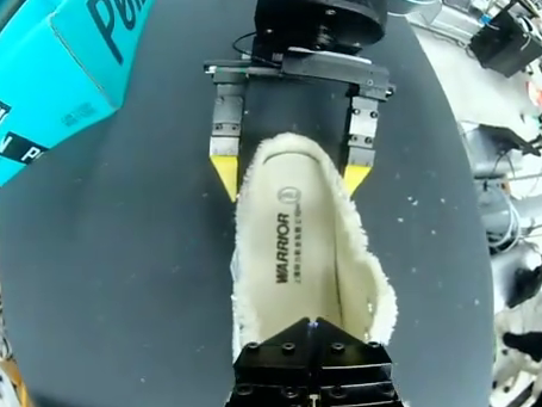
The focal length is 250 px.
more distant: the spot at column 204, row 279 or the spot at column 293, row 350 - the spot at column 204, row 279
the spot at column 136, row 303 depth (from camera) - 19 cm
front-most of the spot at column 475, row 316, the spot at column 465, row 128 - the spot at column 475, row 316
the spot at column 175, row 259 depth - 20 cm
